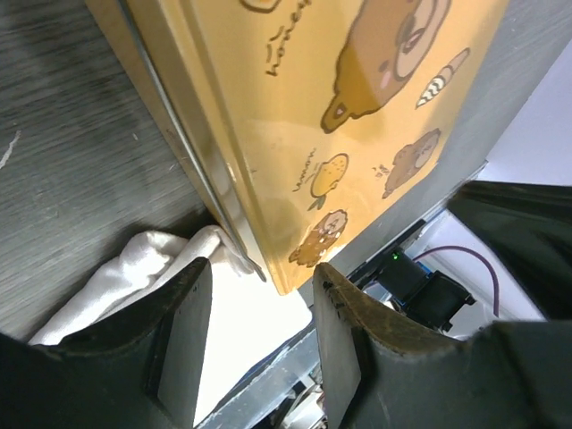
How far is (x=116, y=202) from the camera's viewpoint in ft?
0.47

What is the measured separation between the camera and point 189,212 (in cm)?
18.1

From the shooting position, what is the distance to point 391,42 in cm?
10.3

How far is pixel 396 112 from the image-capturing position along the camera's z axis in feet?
0.44

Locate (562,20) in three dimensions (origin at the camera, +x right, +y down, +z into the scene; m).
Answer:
(0.306, -0.216, 0.442)

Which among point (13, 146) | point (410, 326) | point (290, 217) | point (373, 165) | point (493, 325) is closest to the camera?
point (493, 325)

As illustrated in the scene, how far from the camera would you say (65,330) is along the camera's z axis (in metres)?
0.16

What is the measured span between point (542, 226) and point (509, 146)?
0.63 m

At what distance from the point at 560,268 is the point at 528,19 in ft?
0.96

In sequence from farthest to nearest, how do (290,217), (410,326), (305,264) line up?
1. (305,264)
2. (290,217)
3. (410,326)

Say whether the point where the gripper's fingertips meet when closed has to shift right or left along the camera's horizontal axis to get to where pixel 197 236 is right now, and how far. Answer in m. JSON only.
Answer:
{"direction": "left", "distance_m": 0.032}

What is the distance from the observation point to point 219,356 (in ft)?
0.93

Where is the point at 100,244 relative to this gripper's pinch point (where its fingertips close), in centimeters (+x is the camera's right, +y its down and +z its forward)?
(-6.5, -0.7, 0.3)

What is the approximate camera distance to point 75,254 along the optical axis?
0.479ft

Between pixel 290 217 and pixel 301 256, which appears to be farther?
pixel 301 256

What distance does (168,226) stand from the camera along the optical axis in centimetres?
17.6

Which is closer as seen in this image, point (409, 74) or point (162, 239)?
point (409, 74)

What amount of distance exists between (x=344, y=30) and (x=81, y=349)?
8.2 cm

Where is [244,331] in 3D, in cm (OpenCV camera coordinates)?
(-3.2, 8.8, 29.1)

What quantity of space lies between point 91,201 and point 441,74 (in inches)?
5.21

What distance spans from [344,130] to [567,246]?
4.08 inches

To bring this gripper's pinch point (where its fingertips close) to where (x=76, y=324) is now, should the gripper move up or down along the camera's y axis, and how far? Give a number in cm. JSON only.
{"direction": "down", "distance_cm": 2.8}

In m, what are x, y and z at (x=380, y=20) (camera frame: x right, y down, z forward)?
(0.022, -0.046, 0.093)

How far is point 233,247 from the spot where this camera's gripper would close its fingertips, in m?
0.04

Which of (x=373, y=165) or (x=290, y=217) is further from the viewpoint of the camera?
(x=373, y=165)

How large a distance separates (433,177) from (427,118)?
1.210 ft

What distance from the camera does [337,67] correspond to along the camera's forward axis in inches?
3.70
